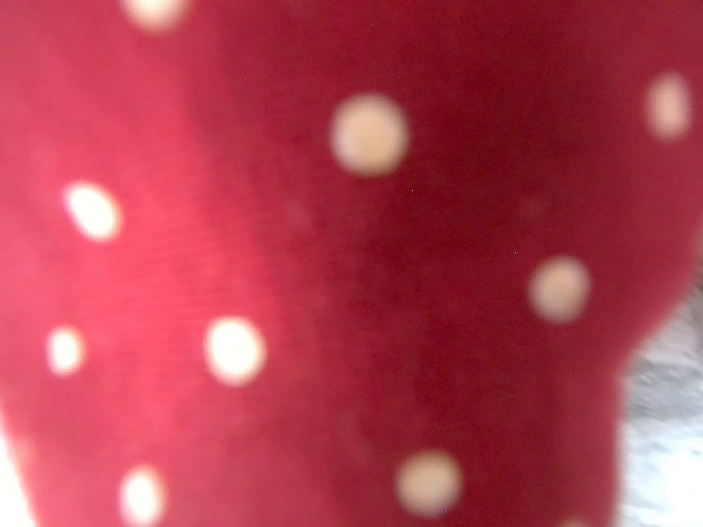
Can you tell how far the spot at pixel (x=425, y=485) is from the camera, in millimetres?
Looks like 42 millimetres.

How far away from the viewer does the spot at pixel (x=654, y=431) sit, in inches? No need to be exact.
The camera is 4 inches from the spot at pixel (x=654, y=431).

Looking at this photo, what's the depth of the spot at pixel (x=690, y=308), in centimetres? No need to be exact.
The depth is 8 centimetres.

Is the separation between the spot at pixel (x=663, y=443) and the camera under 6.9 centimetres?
No.

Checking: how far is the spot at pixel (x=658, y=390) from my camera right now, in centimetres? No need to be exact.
Depth: 9 centimetres.

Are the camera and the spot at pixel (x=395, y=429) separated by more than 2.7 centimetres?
Yes.

